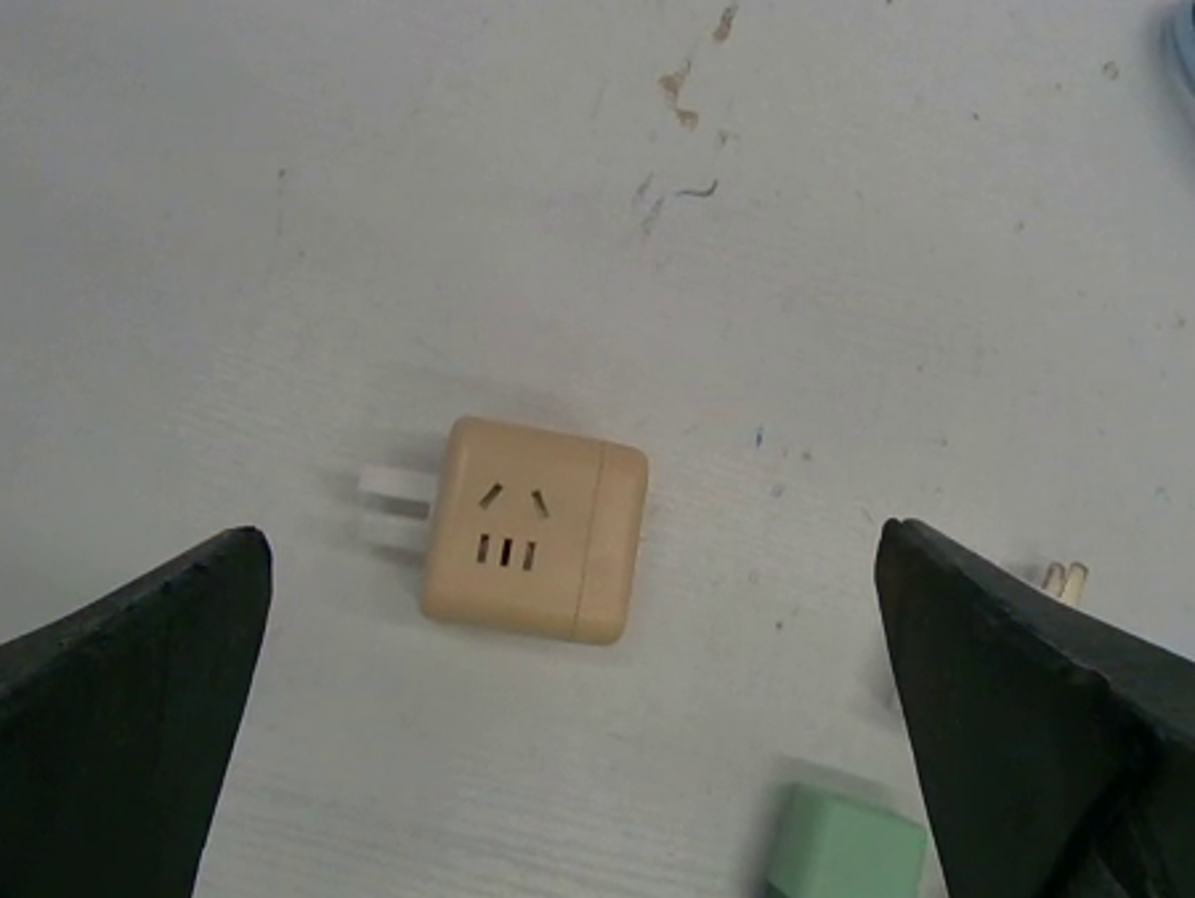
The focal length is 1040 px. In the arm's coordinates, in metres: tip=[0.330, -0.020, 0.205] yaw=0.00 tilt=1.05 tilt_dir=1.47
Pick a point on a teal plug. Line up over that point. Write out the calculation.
Teal plug: at (843, 878)
Going straight down, the gripper lands at: (507, 555)
Gap right in the picture ≈ 0.106 m
Gap up in the picture ≈ -0.096 m
Picture right, in the arm's axes = (cos(yaw), sin(yaw)) = (cos(0.00), sin(0.00)) = (1.000, 0.000)
Picture up, in the arm's axes = (-sin(yaw), cos(yaw)) = (0.000, 1.000)
Move = gap right × picture right + gap up × picture up = 0.106 × (1.000, 0.000) + (-0.096) × (0.000, 1.000) = (0.106, -0.096) m
New position = tip + move = (0.330, -0.020) + (0.106, -0.096) = (0.436, -0.116) m
Length of the move = √(0.106² + (-0.096)²) = 0.143 m
Already lined up (within 0.02 m)? 0.143 ≥ 0.02, so no
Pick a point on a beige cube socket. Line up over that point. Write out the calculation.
Beige cube socket: at (537, 511)
Going straight down, the gripper lands at: (507, 555)
Gap right in the picture ≈ 0.008 m
Gap up in the picture ≈ 0.012 m
Picture right, in the arm's axes = (cos(yaw), sin(yaw)) = (cos(0.00), sin(0.00)) = (1.000, 0.000)
Picture up, in the arm's axes = (-sin(yaw), cos(yaw)) = (0.000, 1.000)
Move = gap right × picture right + gap up × picture up = 0.008 × (1.000, 0.000) + 0.012 × (0.000, 1.000) = (0.008, 0.012) m
New position = tip + move = (0.330, -0.020) + (0.008, 0.012) = (0.338, -0.008) m
Length of the move = √(0.008² + 0.012²) = 0.014 m
Already lined up (within 0.02 m)? 0.014 < 0.02, so yes
